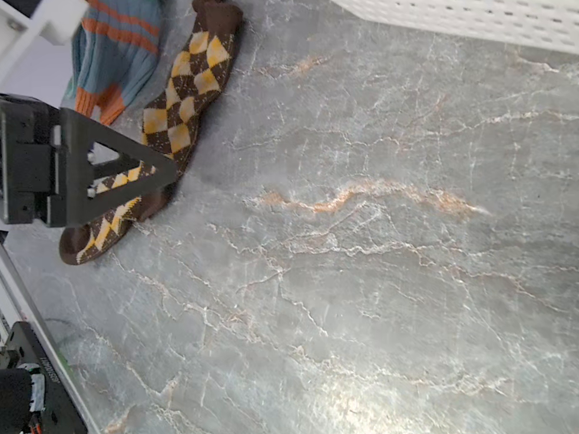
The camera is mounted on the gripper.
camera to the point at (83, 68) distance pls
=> 45.8 cm
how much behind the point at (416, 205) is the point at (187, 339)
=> 11.0 cm
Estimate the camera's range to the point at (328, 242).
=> 26.2 cm
